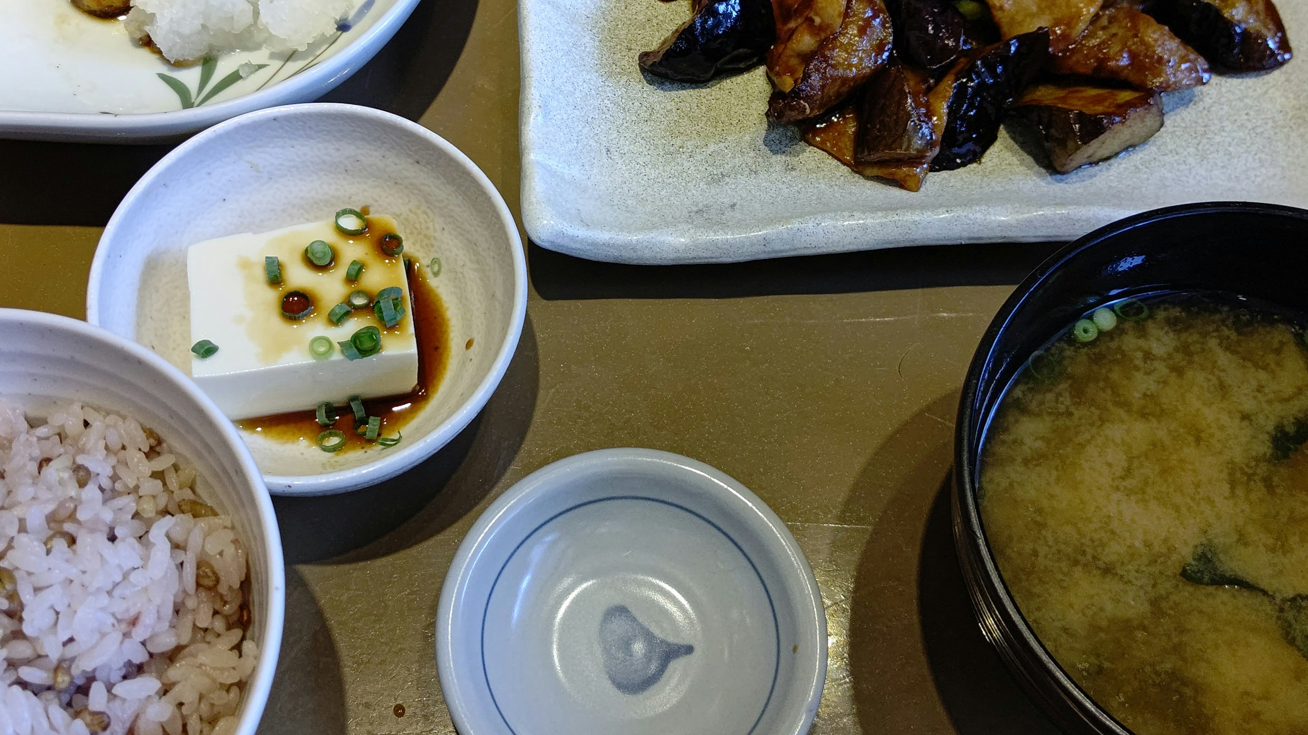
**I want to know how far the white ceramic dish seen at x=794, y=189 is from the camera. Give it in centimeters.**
Around 30.4 centimeters.

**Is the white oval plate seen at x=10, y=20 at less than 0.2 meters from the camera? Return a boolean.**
False

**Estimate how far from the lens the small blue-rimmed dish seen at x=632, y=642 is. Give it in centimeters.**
I'd say 25.3 centimeters.

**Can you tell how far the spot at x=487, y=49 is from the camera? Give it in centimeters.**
Looks like 33.2 centimeters.

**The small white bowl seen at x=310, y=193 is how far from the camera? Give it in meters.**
It's about 0.301 meters away.

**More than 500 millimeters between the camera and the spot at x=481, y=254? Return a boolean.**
False

